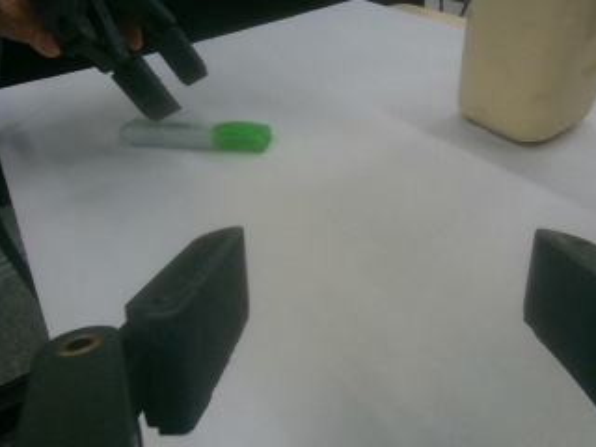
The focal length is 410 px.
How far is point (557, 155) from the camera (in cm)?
29.1
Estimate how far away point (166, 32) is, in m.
0.304
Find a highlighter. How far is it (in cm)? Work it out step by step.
Position in the image: (198, 136)
Edge pixels: (122, 130), (270, 138)
Size in the image = sqrt((270 - 122)^2 + (138 - 130)^2) = 148 px
Actual size: about 12.1 cm
Depth = focal length * actual size / size in the image = 410 * 12.1 / 148 = 33.5 cm
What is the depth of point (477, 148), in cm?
30.2
